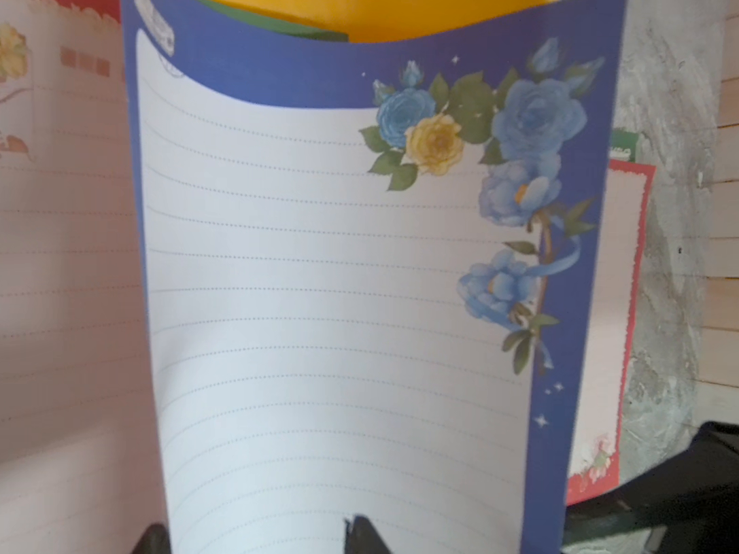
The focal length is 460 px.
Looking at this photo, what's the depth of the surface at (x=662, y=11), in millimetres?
Roughly 461 mm.
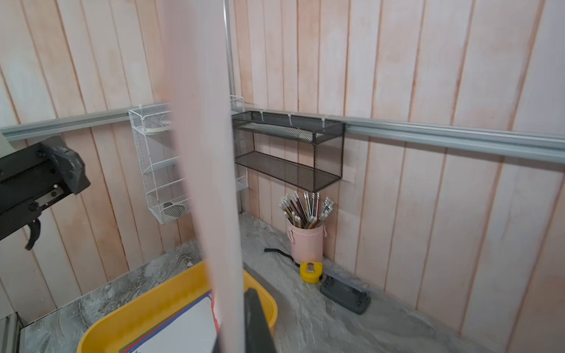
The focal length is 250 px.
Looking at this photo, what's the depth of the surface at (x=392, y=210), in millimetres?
Roughly 628 mm.
